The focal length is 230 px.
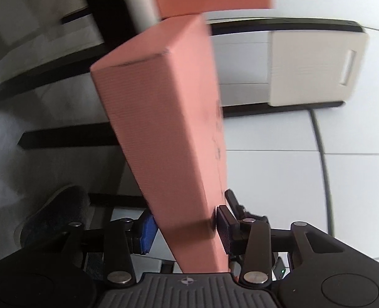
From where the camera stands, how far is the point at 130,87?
0.075m

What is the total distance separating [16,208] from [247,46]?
3.856 feet

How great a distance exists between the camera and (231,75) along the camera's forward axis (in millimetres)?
952

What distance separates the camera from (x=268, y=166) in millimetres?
675

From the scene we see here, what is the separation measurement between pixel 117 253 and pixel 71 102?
0.637 metres

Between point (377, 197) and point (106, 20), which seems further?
point (377, 197)

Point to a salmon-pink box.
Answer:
[170, 139]

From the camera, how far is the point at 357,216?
0.537m

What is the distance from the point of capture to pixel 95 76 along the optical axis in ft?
0.238

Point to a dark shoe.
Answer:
(56, 213)

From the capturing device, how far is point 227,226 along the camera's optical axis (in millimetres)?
114

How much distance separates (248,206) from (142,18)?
552 mm

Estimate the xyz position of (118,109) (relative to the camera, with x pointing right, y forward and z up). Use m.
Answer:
(-0.026, 0.081, 0.016)

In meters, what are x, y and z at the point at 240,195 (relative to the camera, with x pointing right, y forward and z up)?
(0.146, 0.643, -0.118)

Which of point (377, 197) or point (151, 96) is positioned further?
point (377, 197)

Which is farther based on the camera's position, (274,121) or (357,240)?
(274,121)

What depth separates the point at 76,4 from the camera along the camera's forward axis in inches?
22.18

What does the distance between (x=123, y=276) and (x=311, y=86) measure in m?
0.778

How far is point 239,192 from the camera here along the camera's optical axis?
649 millimetres
